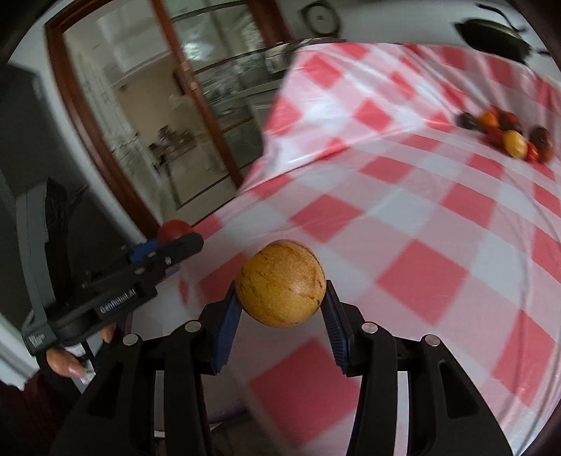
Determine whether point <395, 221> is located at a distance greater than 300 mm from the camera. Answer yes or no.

No.

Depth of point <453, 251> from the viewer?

133 mm.

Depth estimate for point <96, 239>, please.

1072 mm.

